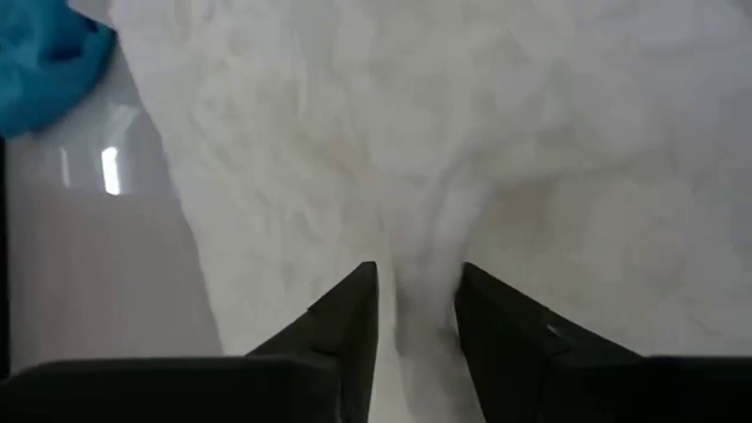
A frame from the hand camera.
[request] If I push the soft white lacy-textured garment @ (568, 116) from its left side, will it move away from the centre or toward the centre of the photo?
Options: away from the centre | toward the centre
[reply] away from the centre
[request] In a selfie-style mirrored version of this photo, is the cloth @ (55, 45) on the right side?
Options: yes | no
[reply] yes
[request] For a narrow frame that holds only half the photo, left or right, which half should go in so the part of the soft white lacy-textured garment @ (568, 116) is included?
Options: right | left
[reply] right
